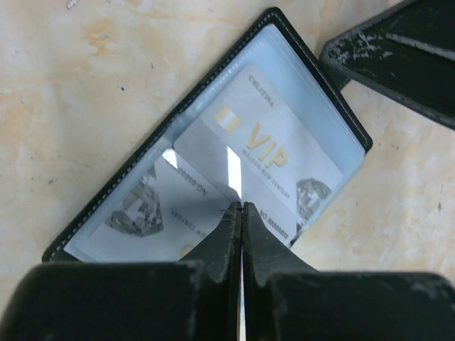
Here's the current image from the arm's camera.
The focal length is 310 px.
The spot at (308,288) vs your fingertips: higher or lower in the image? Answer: In the image, the spot at (308,288) appears lower than the fingertips.
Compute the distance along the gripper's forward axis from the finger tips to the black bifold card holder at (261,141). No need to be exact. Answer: That'd be 3 cm.
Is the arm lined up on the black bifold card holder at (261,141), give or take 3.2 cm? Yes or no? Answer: yes
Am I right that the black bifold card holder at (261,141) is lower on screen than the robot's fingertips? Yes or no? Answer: No.
